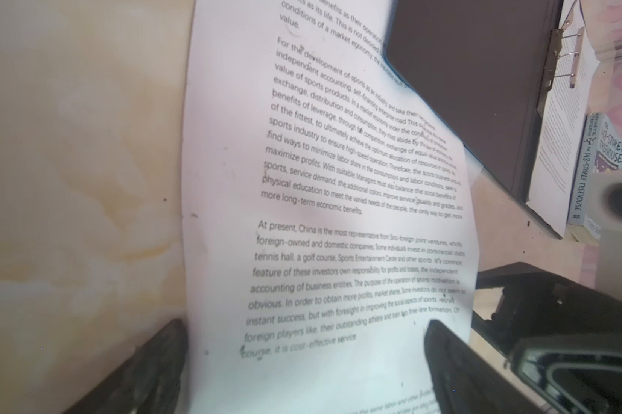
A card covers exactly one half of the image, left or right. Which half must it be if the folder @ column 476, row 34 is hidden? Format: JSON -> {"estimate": "right"}
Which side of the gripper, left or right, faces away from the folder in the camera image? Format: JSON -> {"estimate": "left"}
